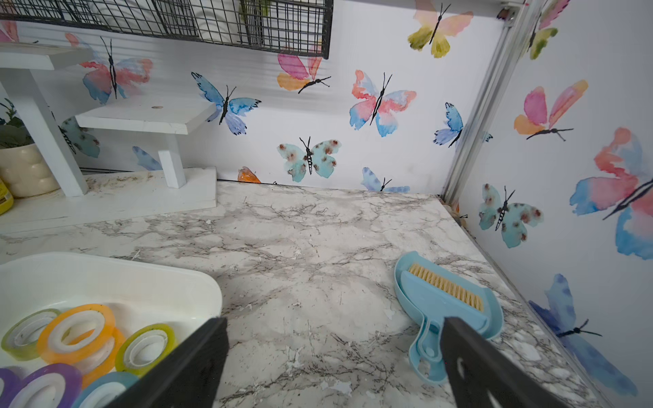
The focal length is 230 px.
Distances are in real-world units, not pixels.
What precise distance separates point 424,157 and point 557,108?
24.1 cm

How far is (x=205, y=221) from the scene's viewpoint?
16.20 inches

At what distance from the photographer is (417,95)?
0.50 meters

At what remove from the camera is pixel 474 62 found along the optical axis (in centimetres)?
47.6

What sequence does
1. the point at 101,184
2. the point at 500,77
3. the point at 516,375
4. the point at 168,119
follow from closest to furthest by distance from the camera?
1. the point at 516,375
2. the point at 168,119
3. the point at 101,184
4. the point at 500,77

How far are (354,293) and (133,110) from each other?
17.07 inches

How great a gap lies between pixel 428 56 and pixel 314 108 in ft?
0.83

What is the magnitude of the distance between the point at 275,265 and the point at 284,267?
0.01m

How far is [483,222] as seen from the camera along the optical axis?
1.682ft

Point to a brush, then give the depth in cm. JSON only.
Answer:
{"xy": [445, 300], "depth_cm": 31.1}

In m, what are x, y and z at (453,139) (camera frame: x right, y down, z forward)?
(0.302, -0.141, 0.551)

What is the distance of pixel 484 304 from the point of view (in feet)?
1.07

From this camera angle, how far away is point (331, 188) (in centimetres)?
58.5

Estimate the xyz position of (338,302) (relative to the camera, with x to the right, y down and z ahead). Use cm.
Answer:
(1.4, 12.6, 31.1)

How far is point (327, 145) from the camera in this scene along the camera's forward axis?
0.54 meters

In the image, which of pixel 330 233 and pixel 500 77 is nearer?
pixel 330 233

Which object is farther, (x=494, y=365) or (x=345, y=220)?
(x=345, y=220)

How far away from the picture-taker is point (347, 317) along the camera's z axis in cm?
29.6
